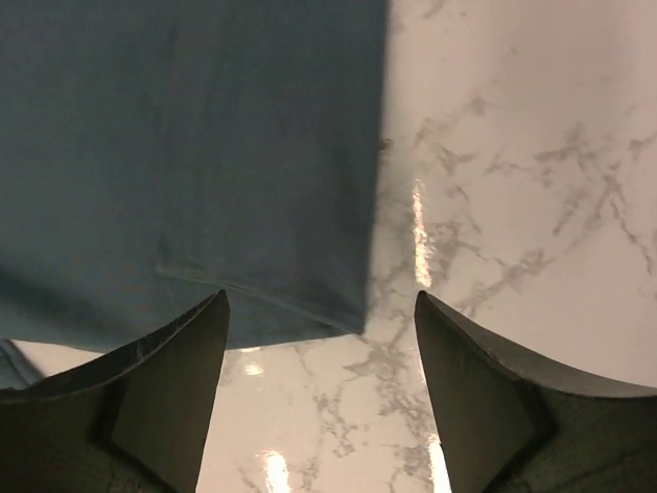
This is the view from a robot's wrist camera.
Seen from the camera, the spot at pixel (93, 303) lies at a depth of twenty-three centimetres.
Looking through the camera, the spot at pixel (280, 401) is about twenty-three centimetres away.
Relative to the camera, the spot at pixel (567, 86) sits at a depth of nineteen centimetres.
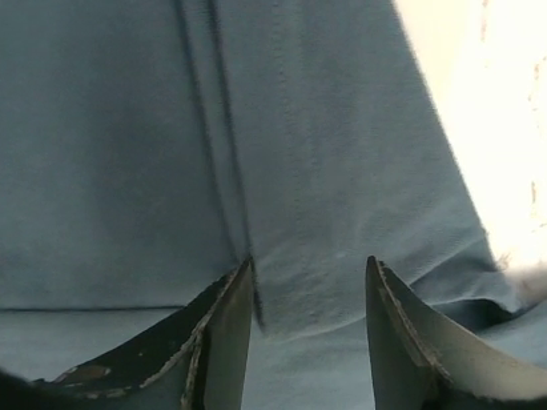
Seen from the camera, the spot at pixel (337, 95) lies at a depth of fourteen centimetres.
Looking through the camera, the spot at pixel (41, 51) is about twelve centimetres away.
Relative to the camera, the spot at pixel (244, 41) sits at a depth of thirteen centimetres.
